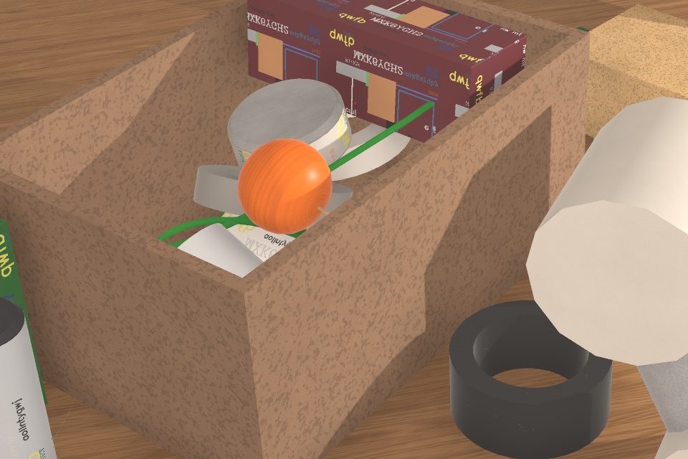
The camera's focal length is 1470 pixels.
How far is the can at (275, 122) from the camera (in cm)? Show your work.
True size ≈ 8.7 cm
Endpoints: (227, 125), (349, 120)
Size in the image = √((349 - 227)² + (125 - 120)²) = 122 px
Distance from the camera = focal length · true size / size in the image = 1470 · 8.7 / 122 = 104.8 cm
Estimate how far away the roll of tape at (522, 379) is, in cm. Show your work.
True size ≈ 10.4 cm
Endpoints: (450, 379), (611, 379)
Size in the image = 611 - 450 = 161 px
Distance from the camera = focal length · true size / size in the image = 1470 · 10.4 / 161 = 95.0 cm
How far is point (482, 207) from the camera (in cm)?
103.0
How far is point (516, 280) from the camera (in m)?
1.111
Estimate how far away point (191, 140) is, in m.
1.148
